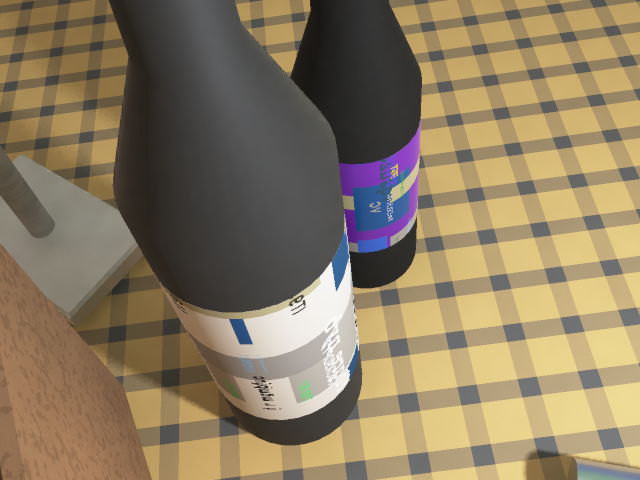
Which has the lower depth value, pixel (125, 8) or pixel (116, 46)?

That's pixel (125, 8).

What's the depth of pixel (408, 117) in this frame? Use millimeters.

312 millimeters, roughly.

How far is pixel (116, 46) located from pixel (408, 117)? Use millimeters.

Looks like 333 millimeters.

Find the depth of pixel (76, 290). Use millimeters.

It's about 419 millimeters away.

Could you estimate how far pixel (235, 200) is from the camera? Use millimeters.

206 millimeters or so.

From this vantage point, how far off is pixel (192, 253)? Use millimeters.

216 millimeters or so.

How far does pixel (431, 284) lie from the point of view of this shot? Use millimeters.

Maybe 416 millimeters.

